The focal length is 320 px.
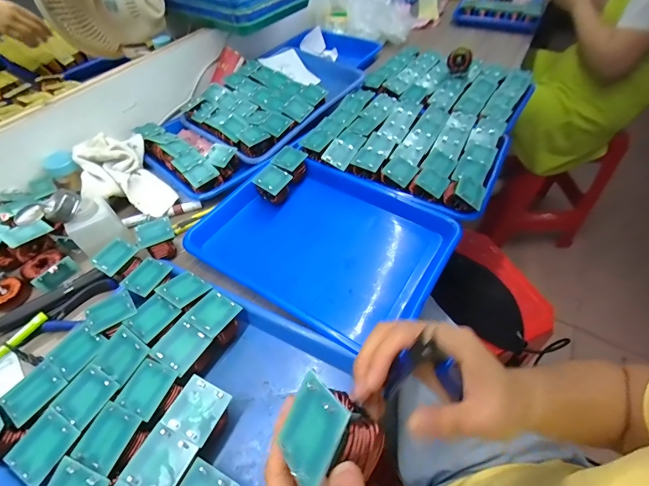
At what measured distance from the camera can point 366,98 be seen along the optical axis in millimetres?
662

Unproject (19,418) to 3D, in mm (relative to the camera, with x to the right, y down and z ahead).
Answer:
(-281, 162, 295)

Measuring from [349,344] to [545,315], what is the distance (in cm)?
50.9

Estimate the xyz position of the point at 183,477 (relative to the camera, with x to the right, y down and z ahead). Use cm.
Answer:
(-11.7, 19.5, 26.6)

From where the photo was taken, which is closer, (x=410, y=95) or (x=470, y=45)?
(x=410, y=95)

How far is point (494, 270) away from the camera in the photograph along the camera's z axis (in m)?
0.76

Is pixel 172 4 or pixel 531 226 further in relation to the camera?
pixel 531 226

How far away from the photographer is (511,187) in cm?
129.0

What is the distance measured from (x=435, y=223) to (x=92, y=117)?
2.093ft

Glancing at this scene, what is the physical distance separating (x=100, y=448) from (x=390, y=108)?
672 millimetres

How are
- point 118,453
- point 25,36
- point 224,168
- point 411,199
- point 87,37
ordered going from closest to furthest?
1. point 118,453
2. point 411,199
3. point 224,168
4. point 87,37
5. point 25,36

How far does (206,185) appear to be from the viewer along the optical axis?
20.83 inches

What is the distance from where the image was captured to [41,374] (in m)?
0.32

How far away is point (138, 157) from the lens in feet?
1.86

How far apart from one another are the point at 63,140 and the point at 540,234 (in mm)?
1626

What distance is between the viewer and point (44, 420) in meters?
0.29

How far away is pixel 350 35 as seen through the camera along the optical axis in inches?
40.97

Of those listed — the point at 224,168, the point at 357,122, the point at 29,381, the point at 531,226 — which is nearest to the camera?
the point at 29,381

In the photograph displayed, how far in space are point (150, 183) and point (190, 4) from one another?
17.32 inches

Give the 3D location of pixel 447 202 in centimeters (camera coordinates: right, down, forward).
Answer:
(18.6, -6.1, 48.4)

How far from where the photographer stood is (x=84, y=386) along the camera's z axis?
12.24 inches

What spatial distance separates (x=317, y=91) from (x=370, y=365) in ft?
1.93
